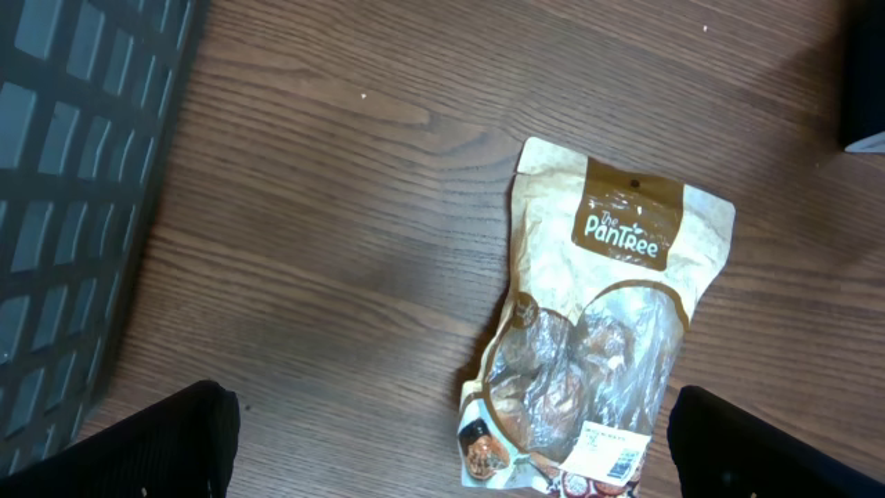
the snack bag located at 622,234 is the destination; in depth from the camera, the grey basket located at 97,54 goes farther
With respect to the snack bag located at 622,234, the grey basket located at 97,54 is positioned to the left in the frame.
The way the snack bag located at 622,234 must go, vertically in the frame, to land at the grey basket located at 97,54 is up.
